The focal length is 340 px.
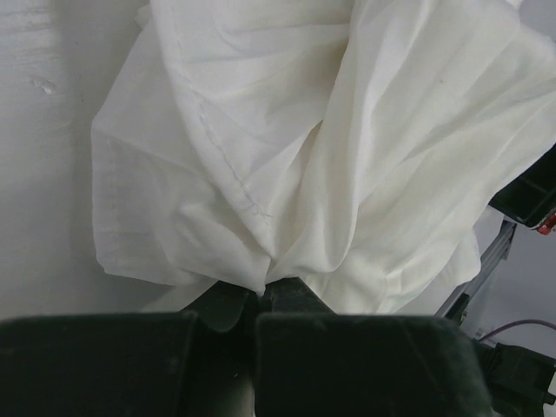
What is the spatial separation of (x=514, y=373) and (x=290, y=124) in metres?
0.497

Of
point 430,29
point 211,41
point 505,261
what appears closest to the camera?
point 211,41

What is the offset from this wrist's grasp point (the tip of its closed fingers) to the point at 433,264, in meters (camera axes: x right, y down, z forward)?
(0.080, 0.010, 0.009)

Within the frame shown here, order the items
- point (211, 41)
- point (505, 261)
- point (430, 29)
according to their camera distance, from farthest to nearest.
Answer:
point (505, 261) > point (430, 29) > point (211, 41)

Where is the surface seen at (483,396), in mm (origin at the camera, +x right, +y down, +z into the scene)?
(19, 17, 30)

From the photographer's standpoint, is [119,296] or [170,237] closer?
[170,237]

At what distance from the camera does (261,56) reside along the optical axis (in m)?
0.106

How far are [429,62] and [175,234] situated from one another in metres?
0.108

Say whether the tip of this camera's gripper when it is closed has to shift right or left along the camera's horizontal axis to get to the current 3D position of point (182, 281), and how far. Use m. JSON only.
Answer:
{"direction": "left", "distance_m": 0.026}

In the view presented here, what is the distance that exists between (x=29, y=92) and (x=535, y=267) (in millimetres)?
823

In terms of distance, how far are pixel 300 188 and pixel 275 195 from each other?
0.033 ft

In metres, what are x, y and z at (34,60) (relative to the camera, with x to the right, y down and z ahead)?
(-0.064, -0.039, 0.092)

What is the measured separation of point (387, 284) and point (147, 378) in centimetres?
12.8

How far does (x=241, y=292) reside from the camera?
0.302 feet

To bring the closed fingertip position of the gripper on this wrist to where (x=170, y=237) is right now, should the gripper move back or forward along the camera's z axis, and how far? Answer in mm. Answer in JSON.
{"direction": "back", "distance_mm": 45}

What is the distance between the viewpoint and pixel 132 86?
102 millimetres

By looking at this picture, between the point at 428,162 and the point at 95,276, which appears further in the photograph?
the point at 428,162

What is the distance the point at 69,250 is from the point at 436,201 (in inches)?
5.48

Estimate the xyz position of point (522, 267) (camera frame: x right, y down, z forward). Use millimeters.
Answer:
(498, 119, 678)

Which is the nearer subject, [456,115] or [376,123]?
[376,123]

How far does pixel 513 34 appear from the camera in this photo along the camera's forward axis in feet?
0.436

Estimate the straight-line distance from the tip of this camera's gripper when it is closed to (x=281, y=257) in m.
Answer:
0.042

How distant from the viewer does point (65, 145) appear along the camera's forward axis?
0.334 feet

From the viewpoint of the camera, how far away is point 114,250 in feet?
0.380

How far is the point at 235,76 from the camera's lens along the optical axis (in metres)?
0.103

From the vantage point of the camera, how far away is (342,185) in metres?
0.111

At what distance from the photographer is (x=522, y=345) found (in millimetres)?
722
